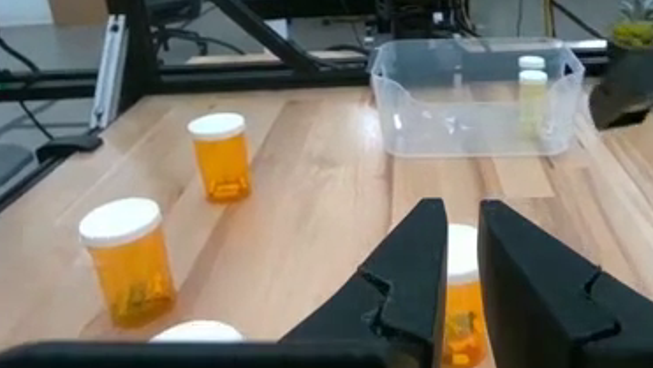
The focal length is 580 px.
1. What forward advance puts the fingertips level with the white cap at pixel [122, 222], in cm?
19.5 cm
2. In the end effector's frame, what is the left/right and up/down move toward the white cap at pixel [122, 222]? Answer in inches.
left: 7.1 in; down: 4.5 in
